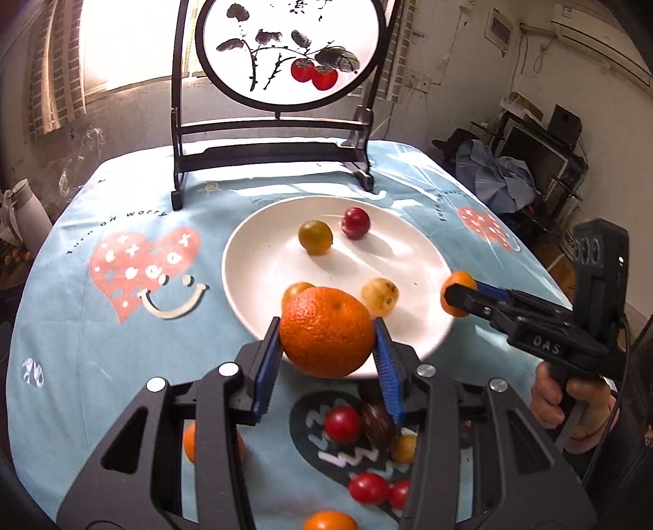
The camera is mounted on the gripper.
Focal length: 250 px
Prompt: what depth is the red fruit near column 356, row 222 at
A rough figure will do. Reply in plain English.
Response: It's about 318 millimeters away.

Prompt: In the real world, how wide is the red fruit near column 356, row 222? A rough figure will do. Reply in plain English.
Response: About 39 millimeters.

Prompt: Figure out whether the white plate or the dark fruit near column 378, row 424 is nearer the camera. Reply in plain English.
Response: The dark fruit is closer.

